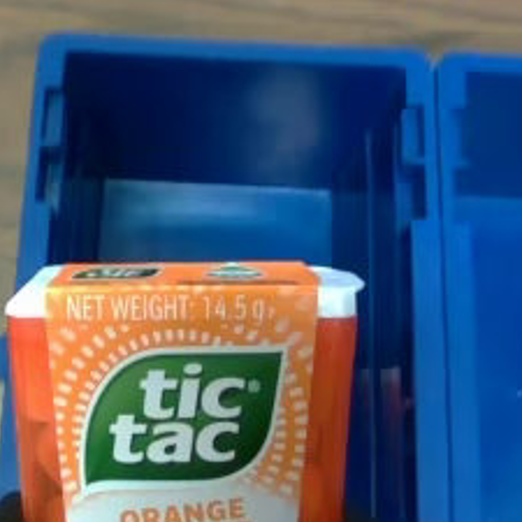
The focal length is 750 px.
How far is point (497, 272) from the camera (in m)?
0.25
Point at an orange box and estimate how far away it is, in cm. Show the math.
Location: (179, 363)
Edge pixels: (22, 473), (344, 473)
Span in pixels = 344 − 22 = 322 px
Physical span ≈ 3.4 cm
Depth = focal length × physical span / span in pixels = 750 × 3.4 / 322 = 7.9 cm
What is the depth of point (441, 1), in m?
0.28
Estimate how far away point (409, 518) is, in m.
0.16
